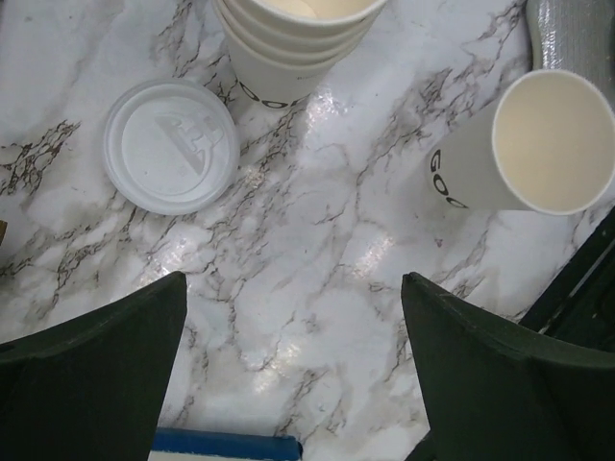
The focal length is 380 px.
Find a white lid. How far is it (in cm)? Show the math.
Pixel: (171, 143)
Endpoints: (104, 146), (238, 146)
Span in the image = 238 − 104 = 134 px
Actual span ≈ 9.2 cm
Distance = focal length × actual span ÷ span in the image = 380 × 9.2 ÷ 134 = 26.1 cm
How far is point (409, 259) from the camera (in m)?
0.32
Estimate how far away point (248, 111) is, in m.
0.30
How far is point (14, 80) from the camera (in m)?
0.27
